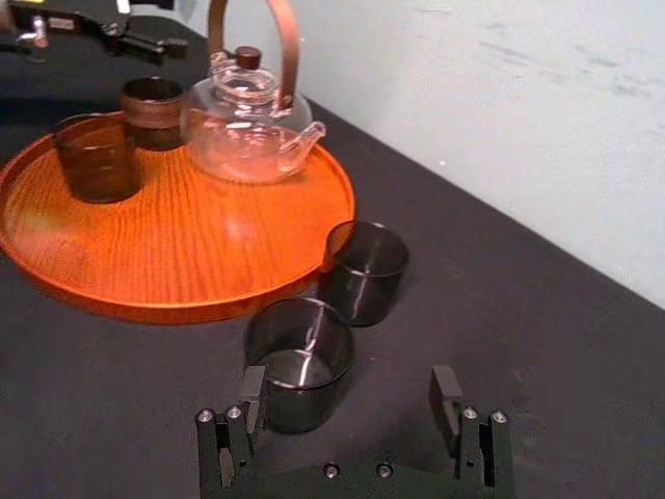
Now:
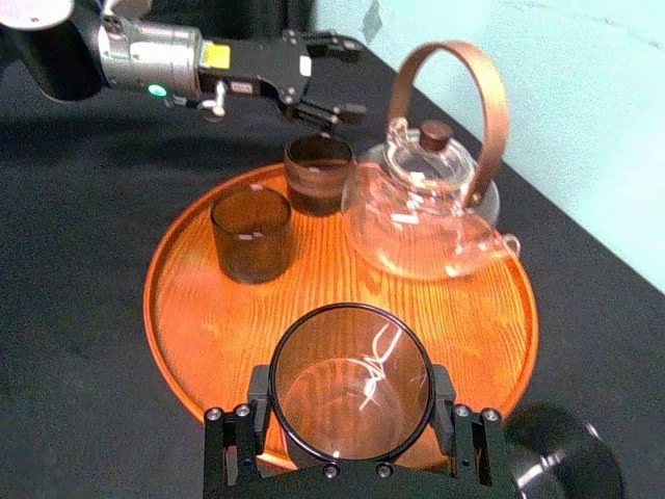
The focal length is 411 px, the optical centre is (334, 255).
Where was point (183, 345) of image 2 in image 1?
[45, 253]
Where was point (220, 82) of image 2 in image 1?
[38, 17]
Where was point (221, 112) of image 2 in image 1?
[44, 45]
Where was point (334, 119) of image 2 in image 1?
[159, 49]
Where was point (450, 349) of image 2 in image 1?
[293, 226]
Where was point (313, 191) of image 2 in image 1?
[152, 123]
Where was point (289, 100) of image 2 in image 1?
[112, 33]
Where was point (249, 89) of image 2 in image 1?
[70, 26]
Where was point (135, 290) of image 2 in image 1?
out of view
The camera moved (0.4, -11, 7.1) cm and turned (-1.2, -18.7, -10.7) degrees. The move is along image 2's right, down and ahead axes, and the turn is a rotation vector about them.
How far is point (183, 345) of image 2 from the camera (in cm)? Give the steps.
Match in image 1: (45, 253)
Lens distortion: small
With the camera's turn undone = (45, 253) rotated by (1.2, 18.7, 10.7) degrees = (217, 211)
Parallax in y = 211 - 345 = -134 px
Pixels from centre = 211 - 255 = -44 px
Depth = (focal length × move down - pixels from centre × move ahead) / parallax = (411 × (-11) - (-44) × 7.1) / (-134) = (-4521 - (-312.4)) / (-134) = -4208.6 / (-134) = 31.4 cm
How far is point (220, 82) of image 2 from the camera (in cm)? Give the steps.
Match in image 1: (38, 17)
Lens distortion: small
With the camera's turn undone = (38, 17) rotated by (1.2, 18.7, 10.7) degrees = (246, 6)
Parallax in y = 6 - 82 = -76 px
Pixels from centre = 6 - 255 = -249 px
Depth = (focal length × move down - pixels from centre × move ahead) / parallax = (411 × (-11) - (-249) × 7.1) / (-76) = (-4521 - (-1767.9)) / (-76) = -2753.1 / (-76) = 36.2 cm
